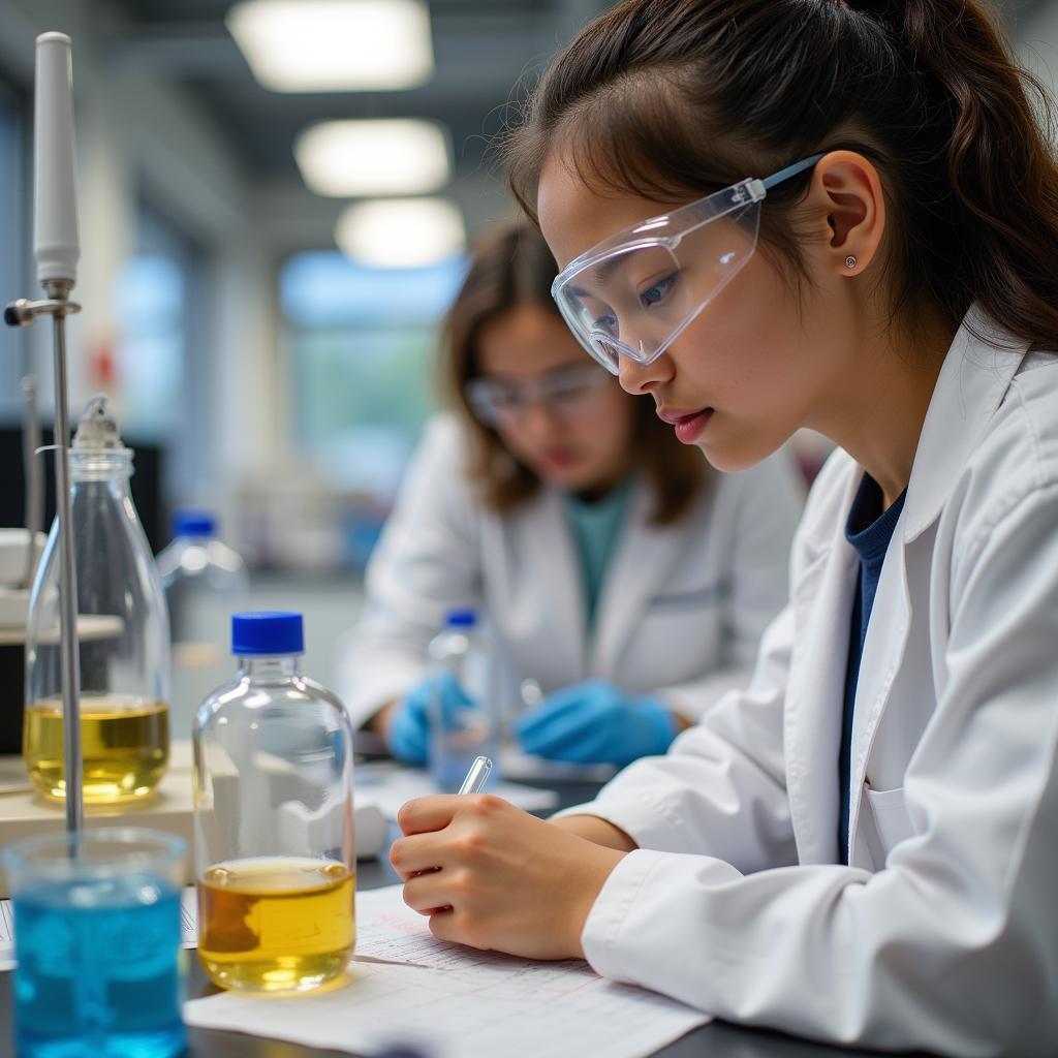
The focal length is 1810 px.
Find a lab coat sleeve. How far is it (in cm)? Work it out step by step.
Location: (413, 576)
Edge pixels: (359, 725), (458, 428)
Span in pixels = √((458 − 359)² + (725 − 428)²) = 313 px
Actual span ≈ 32.2 cm
Depth = focal length × actual span / span in pixels = 1810 × 32.2 / 313 = 186.2 cm
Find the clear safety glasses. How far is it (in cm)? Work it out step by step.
Location: (661, 271)
Edge pixels: (577, 335), (820, 155)
Span in pixels = √((820 − 577)² + (335 − 155)²) = 302 px
Actual span ≈ 16.0 cm
Depth = focal length × actual span / span in pixels = 1810 × 16.0 / 302 = 95.9 cm
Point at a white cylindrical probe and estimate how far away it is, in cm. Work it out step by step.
Location: (54, 164)
Edge pixels: (52, 33), (54, 280)
Span in pixels = √((54 − 52)² + (280 − 33)²) = 247 px
Actual span ≈ 11.8 cm
Depth = focal length × actual span / span in pixels = 1810 × 11.8 / 247 = 86.5 cm
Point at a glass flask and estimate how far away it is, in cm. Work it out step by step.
Location: (101, 633)
Edge pixels: (101, 396), (101, 802)
Span in pixels = 802 − 396 = 406 px
Actual span ≈ 23.4 cm
Depth = focal length × actual span / span in pixels = 1810 × 23.4 / 406 = 104.3 cm
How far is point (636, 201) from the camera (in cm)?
96.4
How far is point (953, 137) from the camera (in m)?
0.967
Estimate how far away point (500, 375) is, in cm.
173.7
